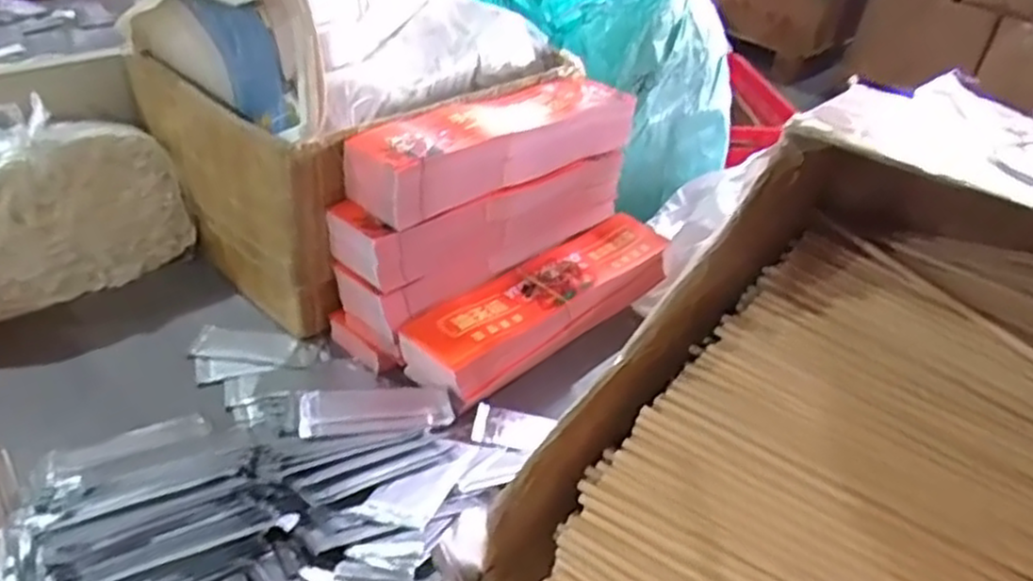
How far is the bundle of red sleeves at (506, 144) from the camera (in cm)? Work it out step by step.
Opposite edges: (348, 198), (632, 96)
Real size ≈ 30.7 cm
Apparent size = √((632 - 348)² + (198 - 96)²) = 302 px
Focal length ≈ 750 px
Distance from the camera = focal length × real size / apparent size = 750 × 30.7 / 302 = 76.2 cm
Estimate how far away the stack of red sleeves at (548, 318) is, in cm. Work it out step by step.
Opposite edges: (407, 374), (667, 242)
Real size ≈ 30.9 cm
Apparent size = √((667 - 407)² + (374 - 242)²) = 292 px
Distance from the camera = focal length × real size / apparent size = 750 × 30.9 / 292 = 79.4 cm
